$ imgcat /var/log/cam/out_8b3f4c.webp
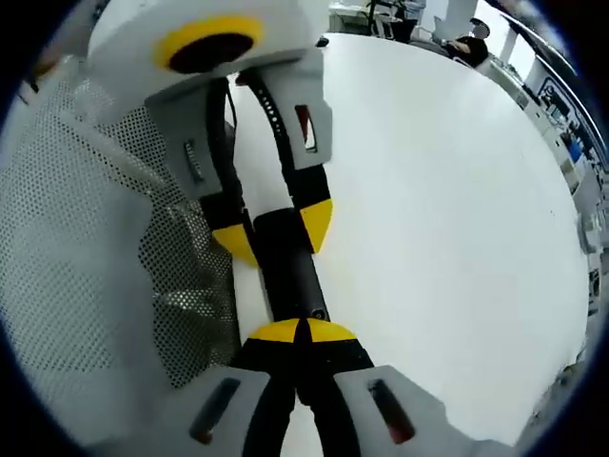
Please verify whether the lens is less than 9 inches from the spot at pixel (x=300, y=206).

Yes

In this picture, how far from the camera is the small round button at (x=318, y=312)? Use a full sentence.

The photo places the small round button at (x=318, y=312) at a depth of 5.3 inches.

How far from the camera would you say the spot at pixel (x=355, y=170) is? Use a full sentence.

The range from the camera to the spot at pixel (x=355, y=170) is 7.3 inches.

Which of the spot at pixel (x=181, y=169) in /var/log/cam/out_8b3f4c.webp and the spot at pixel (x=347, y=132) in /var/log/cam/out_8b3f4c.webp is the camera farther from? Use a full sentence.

In terms of distance to the camera, between the spot at pixel (x=181, y=169) in /var/log/cam/out_8b3f4c.webp and the spot at pixel (x=347, y=132) in /var/log/cam/out_8b3f4c.webp the larger belongs to the spot at pixel (x=347, y=132) in /var/log/cam/out_8b3f4c.webp.

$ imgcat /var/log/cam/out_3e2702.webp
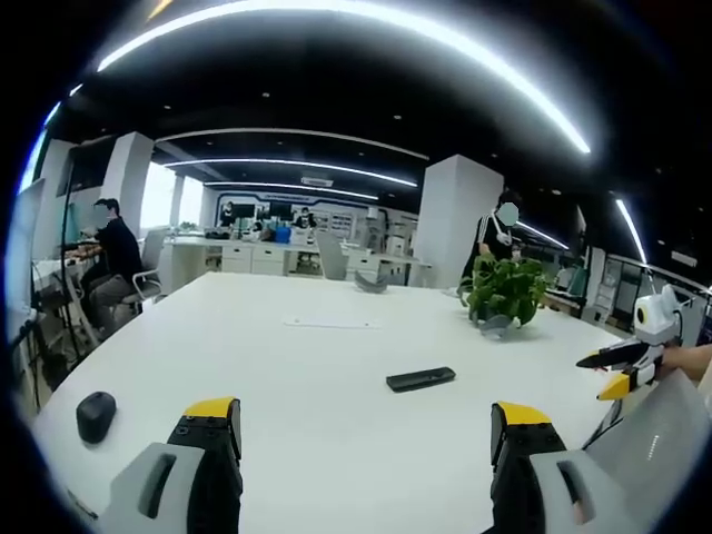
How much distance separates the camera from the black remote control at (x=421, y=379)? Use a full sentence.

The range from the camera to the black remote control at (x=421, y=379) is 16.0 inches.

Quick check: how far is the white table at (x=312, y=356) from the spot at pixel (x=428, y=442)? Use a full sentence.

The white table at (x=312, y=356) and the spot at pixel (x=428, y=442) sit about 11.1 inches from each other.

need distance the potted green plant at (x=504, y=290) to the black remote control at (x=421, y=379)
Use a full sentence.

The potted green plant at (x=504, y=290) and the black remote control at (x=421, y=379) sit about 20.9 inches from each other.

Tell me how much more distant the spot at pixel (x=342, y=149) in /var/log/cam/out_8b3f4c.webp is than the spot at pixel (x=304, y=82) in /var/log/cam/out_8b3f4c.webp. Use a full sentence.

Behind the spot at pixel (x=304, y=82) in /var/log/cam/out_8b3f4c.webp, at a greater camera distance, sits the spot at pixel (x=342, y=149) in /var/log/cam/out_8b3f4c.webp, by 4.7 inches.

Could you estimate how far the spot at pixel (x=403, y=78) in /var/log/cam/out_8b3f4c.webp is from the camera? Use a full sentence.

Seen from the camera, the spot at pixel (x=403, y=78) in /var/log/cam/out_8b3f4c.webp lies at a depth of 10.7 inches.

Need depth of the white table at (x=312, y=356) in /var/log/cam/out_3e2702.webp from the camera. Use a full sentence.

The camera is separated from the white table at (x=312, y=356) in /var/log/cam/out_3e2702.webp by 17.8 inches.

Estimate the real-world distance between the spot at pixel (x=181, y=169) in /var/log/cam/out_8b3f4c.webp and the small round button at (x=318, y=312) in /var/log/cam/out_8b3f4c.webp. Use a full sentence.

The segment joining the spot at pixel (x=181, y=169) in /var/log/cam/out_8b3f4c.webp and the small round button at (x=318, y=312) in /var/log/cam/out_8b3f4c.webp has a length of 5.0 inches.

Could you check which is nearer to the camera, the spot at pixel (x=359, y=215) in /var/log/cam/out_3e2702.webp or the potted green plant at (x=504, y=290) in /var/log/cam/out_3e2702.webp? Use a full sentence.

Of the potted green plant at (x=504, y=290) in /var/log/cam/out_3e2702.webp and the spot at pixel (x=359, y=215) in /var/log/cam/out_3e2702.webp, the one nearer the lens is the potted green plant at (x=504, y=290) in /var/log/cam/out_3e2702.webp.

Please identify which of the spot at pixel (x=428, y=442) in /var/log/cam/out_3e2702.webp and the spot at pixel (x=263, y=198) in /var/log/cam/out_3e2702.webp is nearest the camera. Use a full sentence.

Between the spot at pixel (x=428, y=442) in /var/log/cam/out_3e2702.webp and the spot at pixel (x=263, y=198) in /var/log/cam/out_3e2702.webp, the one closer to the camera is the spot at pixel (x=428, y=442) in /var/log/cam/out_3e2702.webp.

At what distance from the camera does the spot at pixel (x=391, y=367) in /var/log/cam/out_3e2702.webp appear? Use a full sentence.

The distance between the lens and the spot at pixel (x=391, y=367) in /var/log/cam/out_3e2702.webp is 17.9 inches.

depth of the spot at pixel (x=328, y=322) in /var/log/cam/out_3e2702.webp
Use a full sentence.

The distance from the camera to the spot at pixel (x=328, y=322) in /var/log/cam/out_3e2702.webp is 25.4 inches.

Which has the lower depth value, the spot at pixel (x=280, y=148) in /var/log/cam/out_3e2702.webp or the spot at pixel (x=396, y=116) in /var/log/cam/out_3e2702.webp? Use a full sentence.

In the depth comparison of the spot at pixel (x=280, y=148) in /var/log/cam/out_3e2702.webp and the spot at pixel (x=396, y=116) in /var/log/cam/out_3e2702.webp, the closer one is the spot at pixel (x=396, y=116) in /var/log/cam/out_3e2702.webp.

